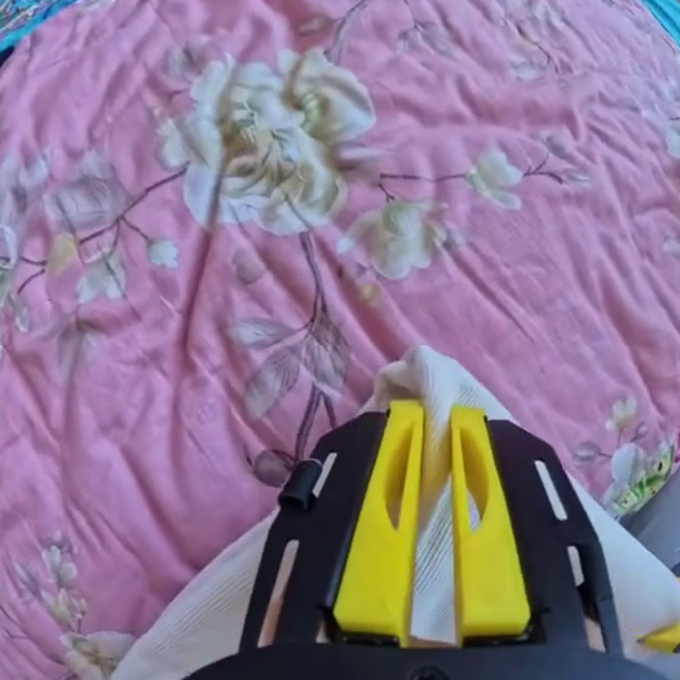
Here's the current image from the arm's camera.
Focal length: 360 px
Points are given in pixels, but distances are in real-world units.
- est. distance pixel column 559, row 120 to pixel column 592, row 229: 13 cm
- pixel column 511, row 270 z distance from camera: 26 cm
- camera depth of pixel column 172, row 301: 25 cm
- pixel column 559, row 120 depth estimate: 29 cm
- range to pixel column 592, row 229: 27 cm
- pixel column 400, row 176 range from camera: 27 cm
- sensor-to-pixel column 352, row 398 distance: 25 cm
